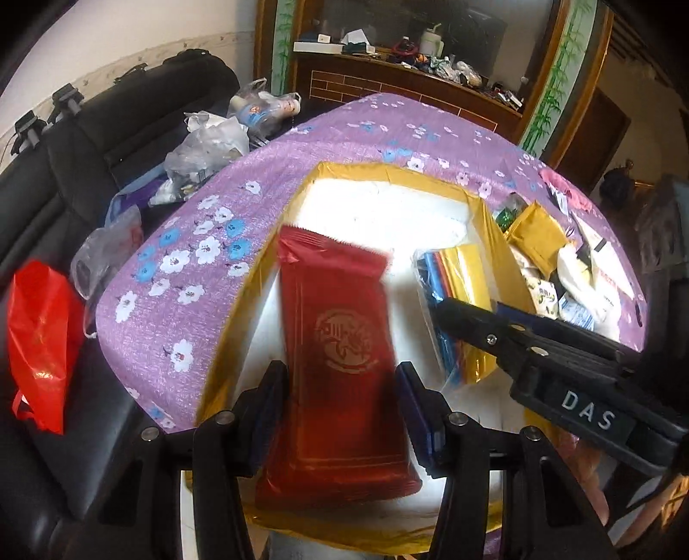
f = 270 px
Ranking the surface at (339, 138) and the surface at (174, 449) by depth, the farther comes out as the surface at (339, 138).
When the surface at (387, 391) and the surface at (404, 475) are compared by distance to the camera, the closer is the surface at (404, 475).
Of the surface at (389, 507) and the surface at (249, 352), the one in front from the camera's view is the surface at (389, 507).
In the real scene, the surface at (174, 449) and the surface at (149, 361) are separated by 11cm, point to point.
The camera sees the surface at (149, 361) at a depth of 14cm.
